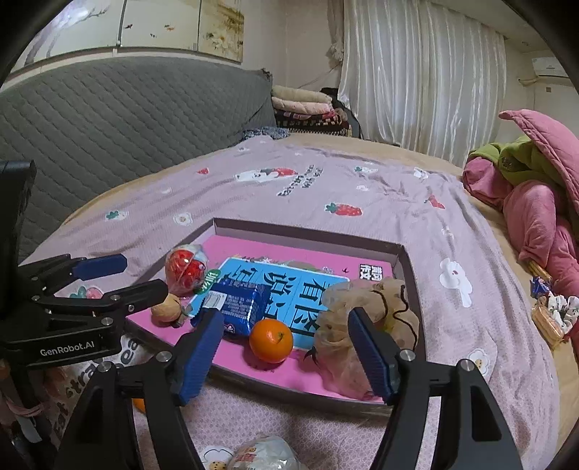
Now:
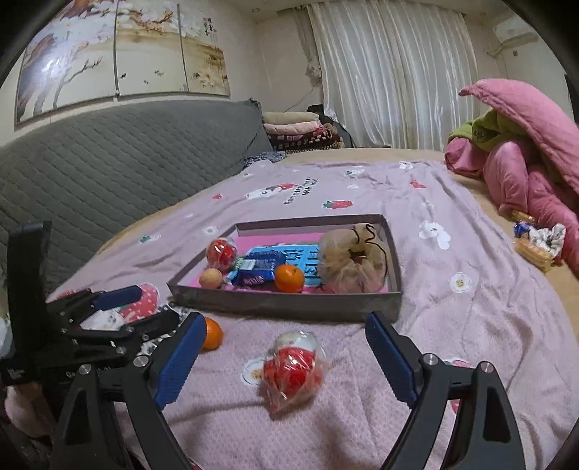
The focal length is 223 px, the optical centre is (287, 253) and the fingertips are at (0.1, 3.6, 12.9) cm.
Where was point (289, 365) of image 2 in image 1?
out of view
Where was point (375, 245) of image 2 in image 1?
[407, 326]
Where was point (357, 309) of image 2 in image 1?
[359, 411]
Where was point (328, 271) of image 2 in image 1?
[330, 349]
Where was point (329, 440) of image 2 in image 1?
out of view
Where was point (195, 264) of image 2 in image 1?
[155, 272]
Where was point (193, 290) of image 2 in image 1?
[138, 328]
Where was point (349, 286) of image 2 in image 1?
[355, 374]
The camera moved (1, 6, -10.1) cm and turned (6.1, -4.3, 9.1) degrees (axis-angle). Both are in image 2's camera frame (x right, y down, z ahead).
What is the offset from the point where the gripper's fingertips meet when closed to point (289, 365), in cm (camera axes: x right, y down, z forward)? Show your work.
In image 1: out of view, so can't triangulate
Estimated depth ≈ 14.2 cm
Right of the camera ≈ 0.2 cm
Down from the camera ≈ 7.9 cm
From the fingertips = (right, down, depth) - fingertips = (0.2, 7.9, 14.2) - (0.1, 3.6, 12.9) = (0.1, 4.3, 1.3) cm
Between the fingers? no
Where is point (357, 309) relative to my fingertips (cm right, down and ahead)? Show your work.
In image 1: (359, 411)
Lens distortion: too large to triangulate
Estimated depth ≈ 20.8 cm
Right of the camera ≈ 6.9 cm
Down from the camera ≈ 5.6 cm
From the fingertips = (right, down, depth) - fingertips = (6.9, 5.6, 20.8) - (0.1, 3.6, 12.9) = (6.8, 2.0, 7.9) cm
Between the fingers? no
